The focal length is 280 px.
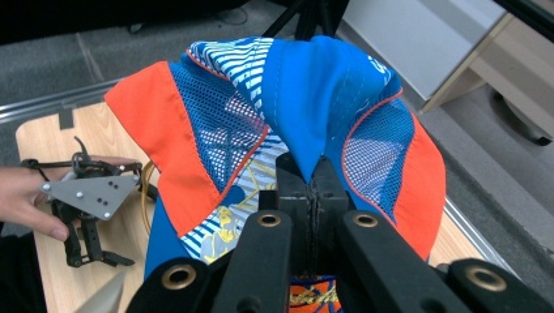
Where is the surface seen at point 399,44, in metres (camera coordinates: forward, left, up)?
(1.496, -0.655, 0.597)

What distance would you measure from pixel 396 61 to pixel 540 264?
1.13 metres

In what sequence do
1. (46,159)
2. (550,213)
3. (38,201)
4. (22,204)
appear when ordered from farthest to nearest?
(550,213) > (46,159) > (38,201) > (22,204)

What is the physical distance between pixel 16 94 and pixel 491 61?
206.2 cm

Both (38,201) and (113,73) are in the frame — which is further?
(113,73)

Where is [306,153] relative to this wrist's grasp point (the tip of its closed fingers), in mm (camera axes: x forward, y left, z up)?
(-15, -1, 10)

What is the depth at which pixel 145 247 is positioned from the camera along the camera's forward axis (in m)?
0.40

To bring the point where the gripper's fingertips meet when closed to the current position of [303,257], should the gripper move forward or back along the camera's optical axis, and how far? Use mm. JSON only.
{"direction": "back", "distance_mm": 28}

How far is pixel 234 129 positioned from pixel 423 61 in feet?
5.13

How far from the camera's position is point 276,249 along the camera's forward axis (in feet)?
0.20

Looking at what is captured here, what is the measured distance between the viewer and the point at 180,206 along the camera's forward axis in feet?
0.44

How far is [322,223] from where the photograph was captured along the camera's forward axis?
82 millimetres

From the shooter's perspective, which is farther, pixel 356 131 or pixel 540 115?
pixel 540 115

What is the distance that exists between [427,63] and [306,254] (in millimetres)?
1595

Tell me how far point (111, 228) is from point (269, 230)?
1.373 feet

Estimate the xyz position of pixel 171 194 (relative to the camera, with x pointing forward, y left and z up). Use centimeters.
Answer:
(13.7, 5.0, -1.8)

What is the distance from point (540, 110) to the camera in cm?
113.1

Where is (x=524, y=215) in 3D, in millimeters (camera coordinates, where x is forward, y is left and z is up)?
(1297, -1147, -271)

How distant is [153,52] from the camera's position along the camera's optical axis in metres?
1.50

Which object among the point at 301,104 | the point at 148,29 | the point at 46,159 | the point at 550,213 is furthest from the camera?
the point at 148,29

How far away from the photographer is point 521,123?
5.259 feet

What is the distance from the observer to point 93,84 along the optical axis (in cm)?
132.9

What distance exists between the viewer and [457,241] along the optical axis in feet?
1.60

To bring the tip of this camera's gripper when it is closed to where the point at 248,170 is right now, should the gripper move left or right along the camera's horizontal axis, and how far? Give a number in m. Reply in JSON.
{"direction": "left", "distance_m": 0.021}

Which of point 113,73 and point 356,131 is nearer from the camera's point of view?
point 356,131

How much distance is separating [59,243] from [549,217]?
1.83 metres

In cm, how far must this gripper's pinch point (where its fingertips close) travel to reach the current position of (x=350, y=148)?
3.4
